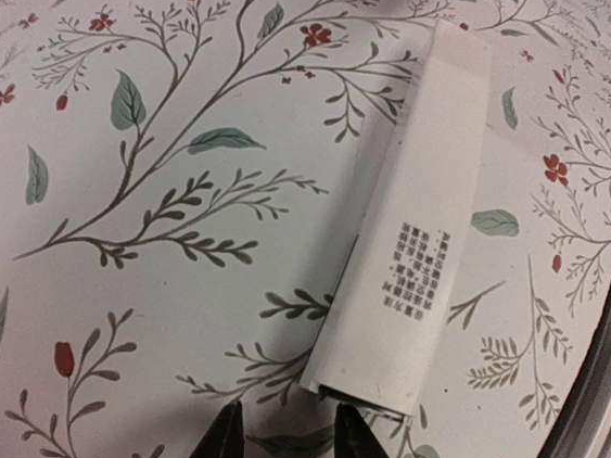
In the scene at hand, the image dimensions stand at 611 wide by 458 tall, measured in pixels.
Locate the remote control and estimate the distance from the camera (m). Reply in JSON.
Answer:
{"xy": [410, 250], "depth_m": 0.096}

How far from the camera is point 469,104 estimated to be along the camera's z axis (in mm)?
119

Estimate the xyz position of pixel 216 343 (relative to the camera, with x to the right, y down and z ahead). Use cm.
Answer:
(-2.6, 3.4, 10.5)

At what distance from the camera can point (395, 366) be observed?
84 mm

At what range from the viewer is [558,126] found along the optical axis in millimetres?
164

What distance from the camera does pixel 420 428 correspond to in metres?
0.105

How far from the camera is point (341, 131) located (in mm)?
136

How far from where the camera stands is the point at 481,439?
10.6cm

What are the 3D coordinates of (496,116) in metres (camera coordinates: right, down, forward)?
(0.091, -0.053, 0.155)

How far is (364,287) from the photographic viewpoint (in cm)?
9.0

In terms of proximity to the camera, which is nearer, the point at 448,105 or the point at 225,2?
the point at 448,105

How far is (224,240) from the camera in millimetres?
116

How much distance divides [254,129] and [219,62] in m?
0.037

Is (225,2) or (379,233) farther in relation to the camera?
(225,2)

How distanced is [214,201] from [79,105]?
0.072m

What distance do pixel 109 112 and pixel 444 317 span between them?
0.136 m

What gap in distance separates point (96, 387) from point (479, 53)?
18.7cm

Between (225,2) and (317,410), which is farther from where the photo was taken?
(225,2)
